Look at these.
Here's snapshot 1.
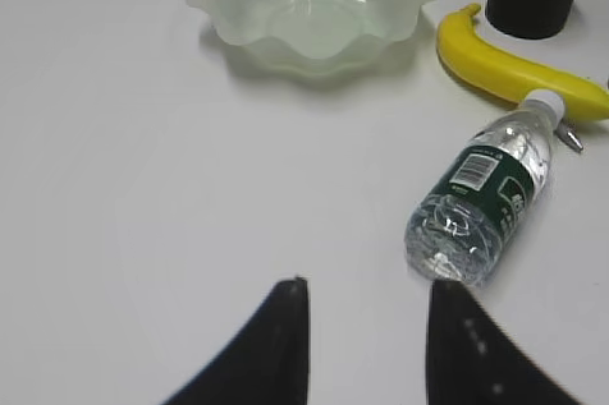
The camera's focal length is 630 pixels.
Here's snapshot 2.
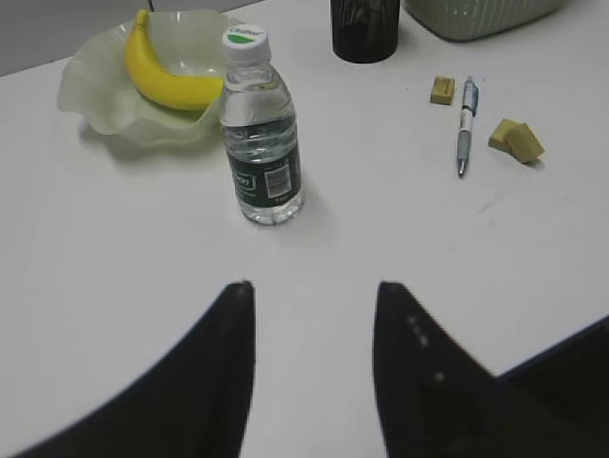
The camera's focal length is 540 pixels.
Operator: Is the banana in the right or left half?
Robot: left
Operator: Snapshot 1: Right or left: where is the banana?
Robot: right
